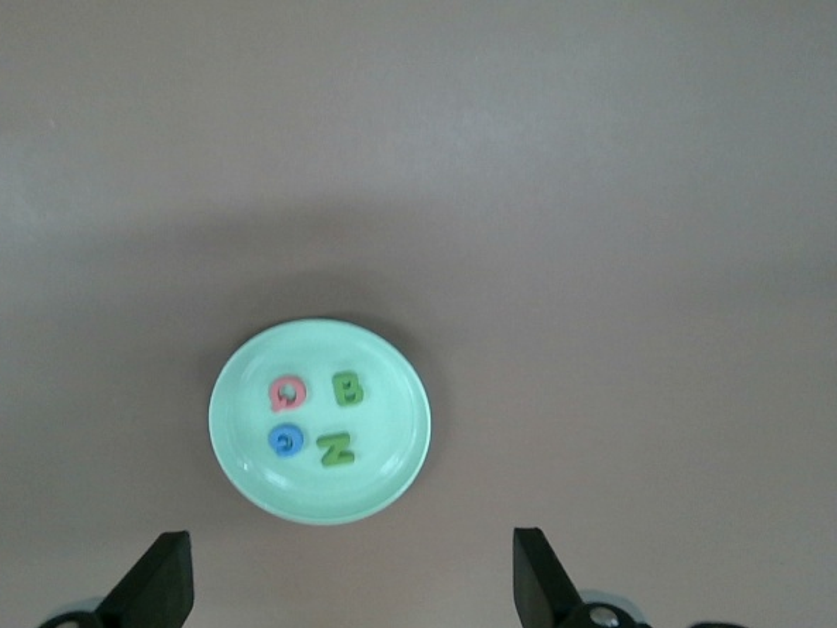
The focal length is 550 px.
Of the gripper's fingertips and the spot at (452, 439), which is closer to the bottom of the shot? The gripper's fingertips.
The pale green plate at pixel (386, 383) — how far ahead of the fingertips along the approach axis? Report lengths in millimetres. Around 334 millimetres.
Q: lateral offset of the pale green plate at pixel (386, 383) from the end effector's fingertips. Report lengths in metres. Right: 0.012 metres.
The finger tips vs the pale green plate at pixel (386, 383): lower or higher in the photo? Lower.
